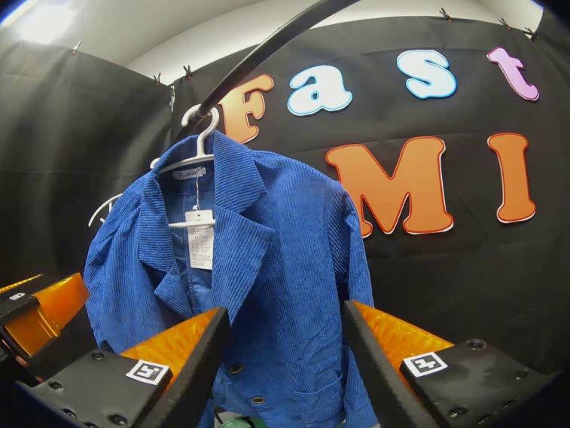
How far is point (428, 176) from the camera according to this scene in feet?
1.967

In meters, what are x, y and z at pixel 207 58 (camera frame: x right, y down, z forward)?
(-0.530, -1.208, 1.269)

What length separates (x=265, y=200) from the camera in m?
0.305

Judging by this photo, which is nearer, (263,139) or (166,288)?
(166,288)

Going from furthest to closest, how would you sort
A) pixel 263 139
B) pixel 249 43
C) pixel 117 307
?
1. pixel 249 43
2. pixel 263 139
3. pixel 117 307

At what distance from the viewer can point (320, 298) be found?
292 millimetres

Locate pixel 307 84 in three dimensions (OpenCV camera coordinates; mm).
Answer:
(87, -541, 772)

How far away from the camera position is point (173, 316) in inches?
12.47

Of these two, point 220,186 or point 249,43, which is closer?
point 220,186

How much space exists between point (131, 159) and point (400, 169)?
3.487 ft

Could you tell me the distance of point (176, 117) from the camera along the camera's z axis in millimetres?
1073

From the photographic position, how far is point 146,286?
0.297m

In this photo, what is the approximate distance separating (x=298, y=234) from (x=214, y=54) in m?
1.637

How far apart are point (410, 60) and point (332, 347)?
94.2 cm

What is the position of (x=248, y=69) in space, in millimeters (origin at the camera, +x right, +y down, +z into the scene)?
(-39, -177, 216)

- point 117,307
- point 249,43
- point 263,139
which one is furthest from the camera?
point 249,43

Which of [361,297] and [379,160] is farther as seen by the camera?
[379,160]

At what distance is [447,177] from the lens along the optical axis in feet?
1.881

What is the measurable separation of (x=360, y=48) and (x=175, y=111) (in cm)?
97.0

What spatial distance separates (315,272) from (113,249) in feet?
0.968

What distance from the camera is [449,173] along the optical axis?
1.870 ft

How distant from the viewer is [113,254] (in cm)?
28.8

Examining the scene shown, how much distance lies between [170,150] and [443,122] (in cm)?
73.1
